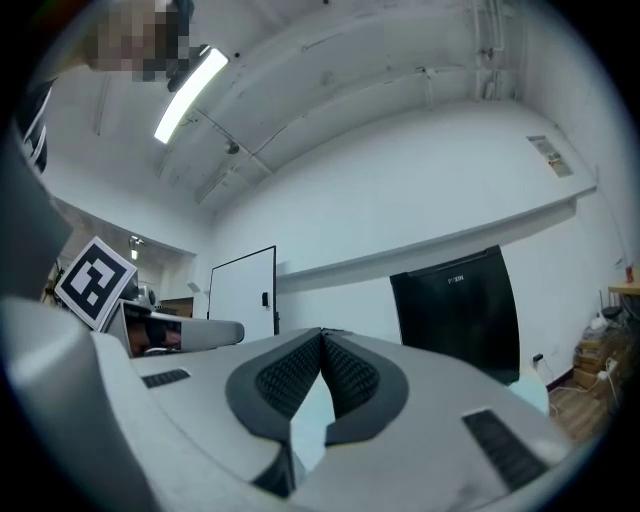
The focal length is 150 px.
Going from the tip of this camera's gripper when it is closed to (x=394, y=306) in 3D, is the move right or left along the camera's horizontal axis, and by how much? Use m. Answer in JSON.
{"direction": "right", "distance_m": 0.525}

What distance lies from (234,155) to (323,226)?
72.36 inches

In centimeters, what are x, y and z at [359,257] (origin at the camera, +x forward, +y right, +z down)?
(108.8, 27.3, 2.3)

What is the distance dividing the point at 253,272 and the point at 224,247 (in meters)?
1.144

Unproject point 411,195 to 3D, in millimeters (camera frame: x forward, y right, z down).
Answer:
(1014, 681, -449)

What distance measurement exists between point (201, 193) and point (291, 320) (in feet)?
9.407

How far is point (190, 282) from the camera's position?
208.0 cm

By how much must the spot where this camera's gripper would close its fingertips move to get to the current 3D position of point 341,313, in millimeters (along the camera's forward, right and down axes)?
(1053, 162, 422)

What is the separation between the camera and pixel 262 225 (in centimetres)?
172.9

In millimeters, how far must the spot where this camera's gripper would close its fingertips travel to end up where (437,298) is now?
476

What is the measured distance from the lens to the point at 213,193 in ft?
7.304

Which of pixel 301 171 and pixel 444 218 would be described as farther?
pixel 301 171

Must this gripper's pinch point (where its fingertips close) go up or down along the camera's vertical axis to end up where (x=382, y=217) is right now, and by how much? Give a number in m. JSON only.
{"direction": "up", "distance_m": 0.331}

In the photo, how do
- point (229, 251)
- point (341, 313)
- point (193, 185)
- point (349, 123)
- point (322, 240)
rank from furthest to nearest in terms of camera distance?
point (193, 185) → point (229, 251) → point (349, 123) → point (322, 240) → point (341, 313)

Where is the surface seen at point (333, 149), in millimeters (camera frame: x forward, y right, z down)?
(1561, 132, -1228)

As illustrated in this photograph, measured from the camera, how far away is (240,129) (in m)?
1.477

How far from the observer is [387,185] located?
44.37 inches

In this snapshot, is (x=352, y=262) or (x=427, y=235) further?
(x=352, y=262)

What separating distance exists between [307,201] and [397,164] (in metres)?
0.919

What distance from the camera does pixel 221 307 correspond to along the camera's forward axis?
1.452 meters

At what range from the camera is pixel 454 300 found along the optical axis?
0.368m

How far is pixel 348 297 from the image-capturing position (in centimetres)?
117.1

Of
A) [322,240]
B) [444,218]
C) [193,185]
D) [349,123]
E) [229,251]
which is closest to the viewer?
[444,218]

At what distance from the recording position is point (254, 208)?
6.370ft

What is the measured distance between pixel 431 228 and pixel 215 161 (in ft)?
9.466

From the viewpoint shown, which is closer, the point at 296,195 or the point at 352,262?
the point at 352,262

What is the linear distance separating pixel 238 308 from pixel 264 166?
1.850m
